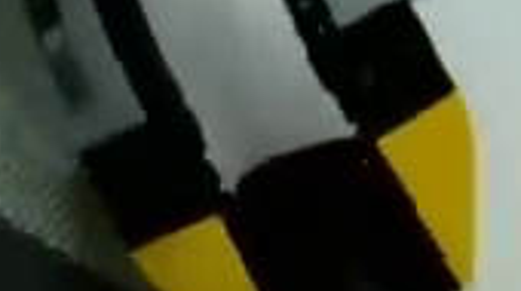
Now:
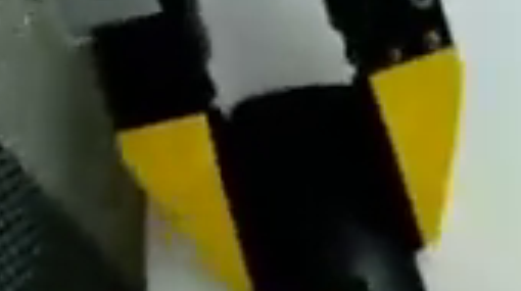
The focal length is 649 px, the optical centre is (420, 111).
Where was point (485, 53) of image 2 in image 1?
[480, 80]
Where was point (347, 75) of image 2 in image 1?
[348, 132]
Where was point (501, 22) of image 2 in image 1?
[484, 32]
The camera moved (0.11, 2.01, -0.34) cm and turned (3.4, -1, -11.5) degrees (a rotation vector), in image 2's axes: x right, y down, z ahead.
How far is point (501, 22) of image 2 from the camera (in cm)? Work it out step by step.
Same point in image 1: (484, 32)
Lens distortion: small
Corrected for the turn = (484, 32) rotated by (-3.4, 1, 11.5) degrees = (506, 86)
Shift in y = 86 - 22 = 64 px
Pixels from centre = 86 - 111 = -25 px
Depth = (focal length · move down - pixels from centre · move ahead) / shift = (649 · 2.01 - (-25) · (-0.34)) / 64 = (1304.49 - 8.5) / 64 = 1295.99 / 64 = 20.2 cm
